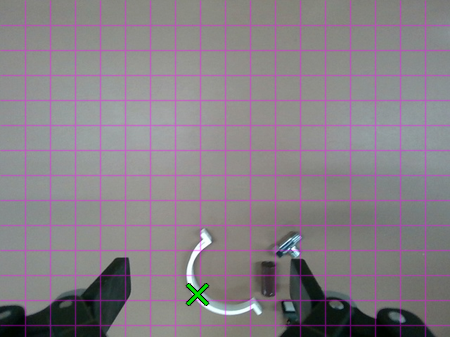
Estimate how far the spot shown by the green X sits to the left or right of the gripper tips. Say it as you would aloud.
Five centimetres left

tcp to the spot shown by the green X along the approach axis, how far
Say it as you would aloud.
Thirty-five centimetres

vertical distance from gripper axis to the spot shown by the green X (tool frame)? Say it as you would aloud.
Twenty-one centimetres down

